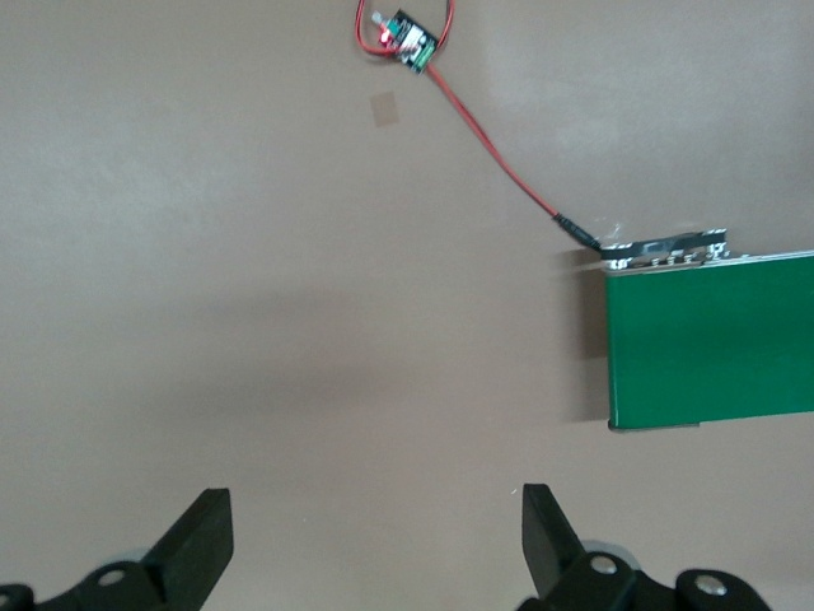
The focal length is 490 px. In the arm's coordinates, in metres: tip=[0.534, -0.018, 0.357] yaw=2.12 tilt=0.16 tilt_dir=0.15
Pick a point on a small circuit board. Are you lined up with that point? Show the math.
Small circuit board: pixel (402, 35)
Spot straight below the gripper: (421, 289)
Gap right in the picture ≈ -0.014 m
Gap up in the picture ≈ 0.244 m
Picture right, in the arm's axes = (cos(yaw), sin(yaw)) = (cos(2.12), sin(2.12)) = (-0.522, 0.853)
Picture up, in the arm's axes = (-sin(yaw), cos(yaw)) = (-0.853, -0.522)
Move = gap right * picture right + gap up * picture up = -0.014 * (-0.522, 0.853) + 0.244 * (-0.853, -0.522) = (-0.201, -0.139) m
Goal = tip + move = (0.534, -0.018) + (-0.201, -0.139) = (0.333, -0.157) m
Length of the move = sqrt((-0.201)^2 + (-0.139)^2) = 0.244 m
Lined up (within 0.02 m)? 0.244 >= 0.02, so no
